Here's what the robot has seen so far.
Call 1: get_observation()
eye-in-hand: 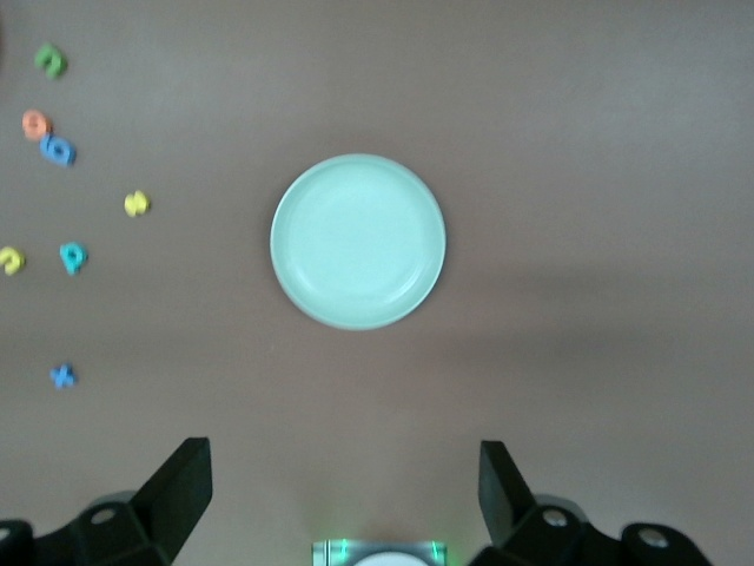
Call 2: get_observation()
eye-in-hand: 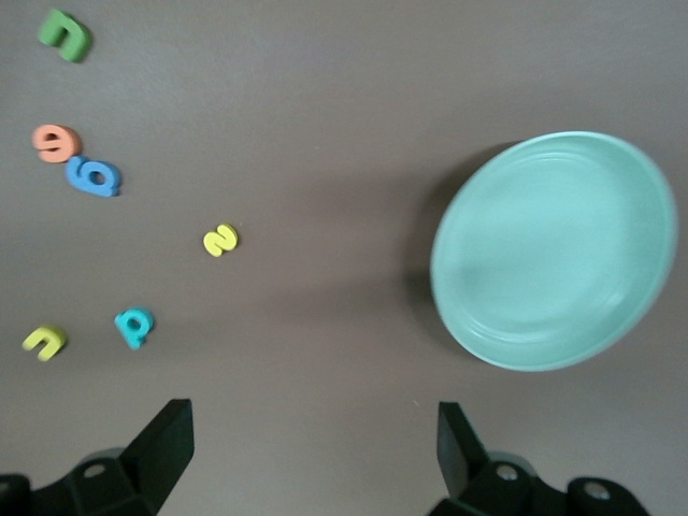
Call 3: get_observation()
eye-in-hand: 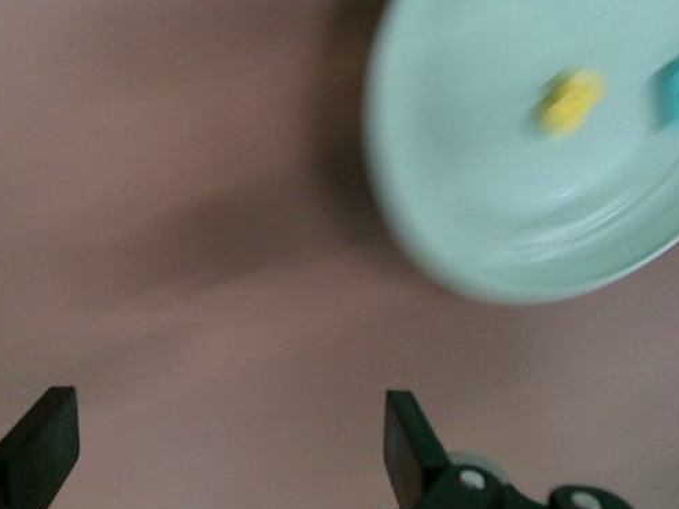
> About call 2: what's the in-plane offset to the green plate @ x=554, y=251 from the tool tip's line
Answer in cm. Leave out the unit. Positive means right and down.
18.7, -4.5
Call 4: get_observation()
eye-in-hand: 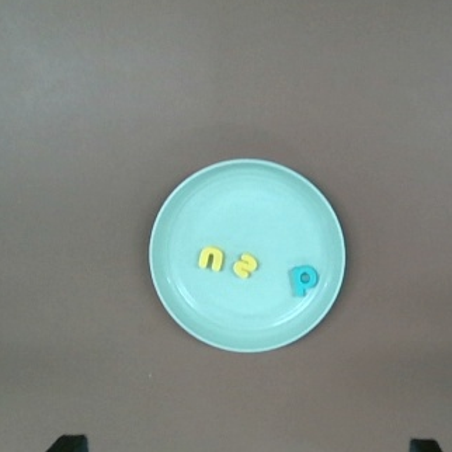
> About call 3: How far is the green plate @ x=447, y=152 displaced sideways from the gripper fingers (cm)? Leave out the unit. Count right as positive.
8.7
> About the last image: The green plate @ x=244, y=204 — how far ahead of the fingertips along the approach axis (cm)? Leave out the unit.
40.7
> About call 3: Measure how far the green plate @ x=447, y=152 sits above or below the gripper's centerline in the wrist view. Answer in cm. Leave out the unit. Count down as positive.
-7.6
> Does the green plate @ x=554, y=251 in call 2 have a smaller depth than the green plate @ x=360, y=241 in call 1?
Yes.
